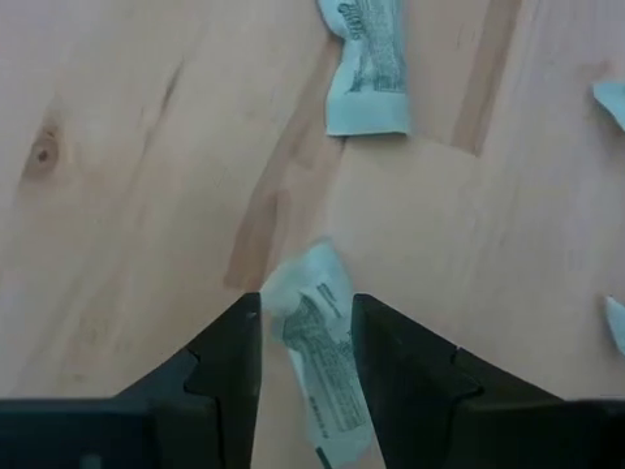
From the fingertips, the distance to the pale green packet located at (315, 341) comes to 1.7cm.
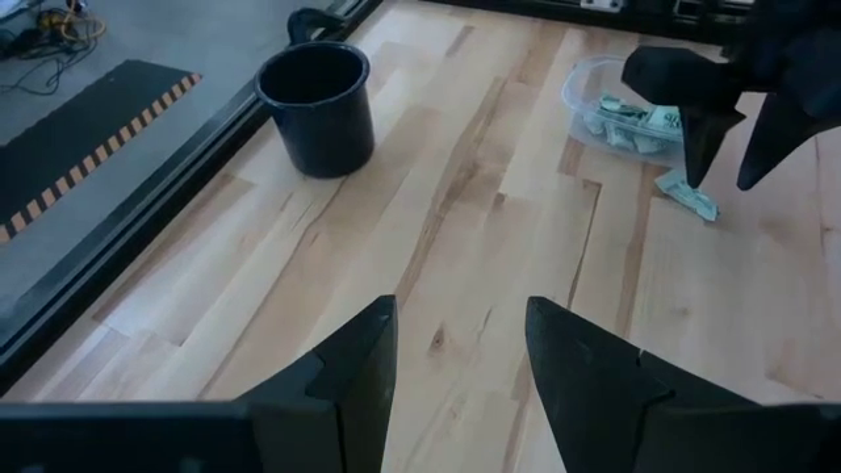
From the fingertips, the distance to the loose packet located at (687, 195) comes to 35.1cm.
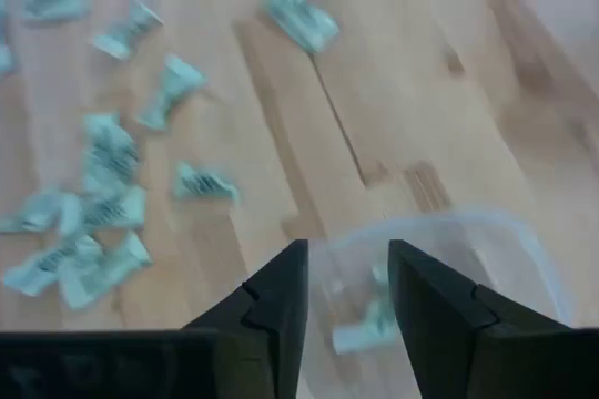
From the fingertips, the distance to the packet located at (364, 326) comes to 11.0cm.
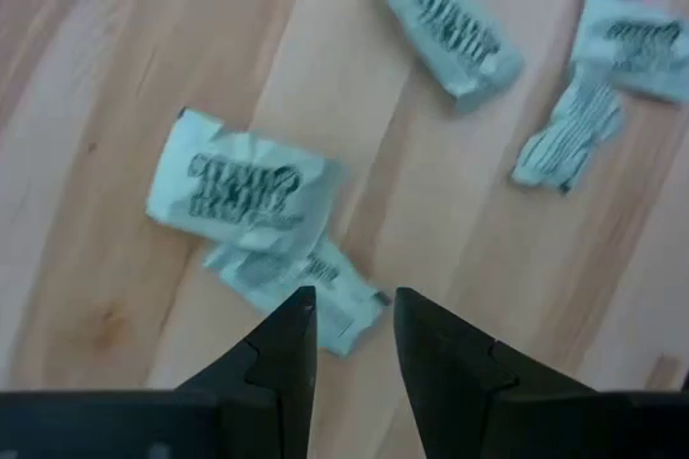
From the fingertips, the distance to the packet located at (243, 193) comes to 4.8cm.
